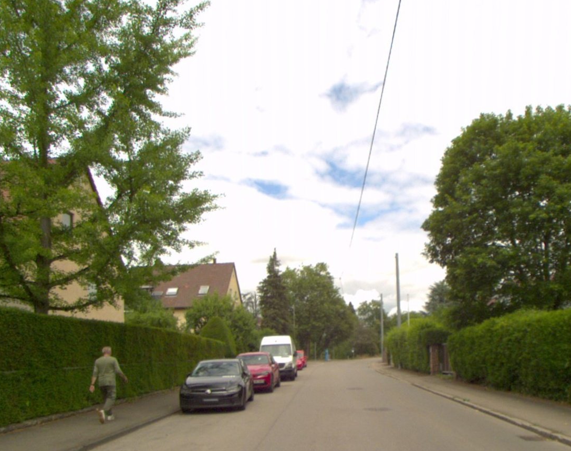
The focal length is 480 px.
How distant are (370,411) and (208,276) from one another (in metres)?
43.4

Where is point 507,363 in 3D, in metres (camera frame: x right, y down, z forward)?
(6.82, 4.06, 13.61)

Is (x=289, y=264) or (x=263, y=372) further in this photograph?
(x=289, y=264)

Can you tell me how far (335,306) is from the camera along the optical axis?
236ft

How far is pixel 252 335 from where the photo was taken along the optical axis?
34.6m

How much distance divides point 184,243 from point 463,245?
1114 cm

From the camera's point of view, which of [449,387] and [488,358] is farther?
[449,387]

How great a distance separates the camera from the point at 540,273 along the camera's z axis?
58.2ft

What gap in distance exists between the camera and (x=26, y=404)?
31.7 feet

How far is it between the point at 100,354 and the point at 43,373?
2.48 metres

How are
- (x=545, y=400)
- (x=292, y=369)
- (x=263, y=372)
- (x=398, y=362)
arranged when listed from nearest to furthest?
1. (x=545, y=400)
2. (x=263, y=372)
3. (x=292, y=369)
4. (x=398, y=362)

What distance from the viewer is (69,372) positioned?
37.4 feet

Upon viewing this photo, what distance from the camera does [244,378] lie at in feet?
43.7

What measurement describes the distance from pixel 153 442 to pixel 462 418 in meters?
7.37

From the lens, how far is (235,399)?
12.2 m

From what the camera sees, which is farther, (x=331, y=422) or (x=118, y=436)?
(x=331, y=422)

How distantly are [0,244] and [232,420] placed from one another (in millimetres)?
6262

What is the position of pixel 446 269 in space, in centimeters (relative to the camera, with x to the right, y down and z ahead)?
(751, 195, 2182)

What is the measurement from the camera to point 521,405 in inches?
475

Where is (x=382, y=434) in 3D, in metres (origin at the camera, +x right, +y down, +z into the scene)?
(1.94, 4.08, 8.75)

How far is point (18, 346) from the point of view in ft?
31.8

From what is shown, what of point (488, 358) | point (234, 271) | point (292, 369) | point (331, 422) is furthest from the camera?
point (234, 271)

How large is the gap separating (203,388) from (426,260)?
1362 centimetres
